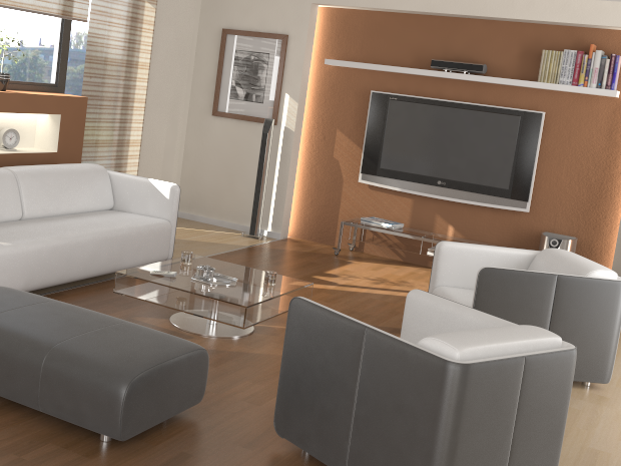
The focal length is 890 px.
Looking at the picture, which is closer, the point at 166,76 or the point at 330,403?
the point at 330,403

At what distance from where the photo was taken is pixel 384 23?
27.5ft

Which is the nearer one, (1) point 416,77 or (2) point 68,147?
(2) point 68,147

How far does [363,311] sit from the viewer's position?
6.43m

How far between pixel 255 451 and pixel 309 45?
5.49 m

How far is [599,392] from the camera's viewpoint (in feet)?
17.6

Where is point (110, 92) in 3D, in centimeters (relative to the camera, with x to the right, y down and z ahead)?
(-179, -125, 779)

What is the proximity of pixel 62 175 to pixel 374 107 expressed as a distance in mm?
3229

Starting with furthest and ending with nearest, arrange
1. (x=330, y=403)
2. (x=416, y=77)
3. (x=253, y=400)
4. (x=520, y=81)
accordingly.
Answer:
(x=416, y=77) > (x=520, y=81) > (x=253, y=400) > (x=330, y=403)

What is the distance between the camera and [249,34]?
28.5 ft

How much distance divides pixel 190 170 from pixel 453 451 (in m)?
6.32

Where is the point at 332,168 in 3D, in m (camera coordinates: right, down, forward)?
(0.21, -0.63, 8.76)

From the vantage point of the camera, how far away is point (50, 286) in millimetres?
5593

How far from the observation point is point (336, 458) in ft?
11.8

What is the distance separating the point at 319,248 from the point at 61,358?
5134 millimetres

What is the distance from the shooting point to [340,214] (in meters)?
8.77

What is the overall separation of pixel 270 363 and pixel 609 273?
2.02 metres

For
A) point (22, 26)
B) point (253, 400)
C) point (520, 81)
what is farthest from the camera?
point (520, 81)

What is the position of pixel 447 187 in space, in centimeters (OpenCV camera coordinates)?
(124, -42, 821)

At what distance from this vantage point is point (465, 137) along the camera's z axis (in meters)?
8.10

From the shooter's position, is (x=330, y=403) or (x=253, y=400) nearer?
(x=330, y=403)

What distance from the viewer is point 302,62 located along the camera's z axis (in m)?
8.50

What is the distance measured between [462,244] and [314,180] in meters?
3.22
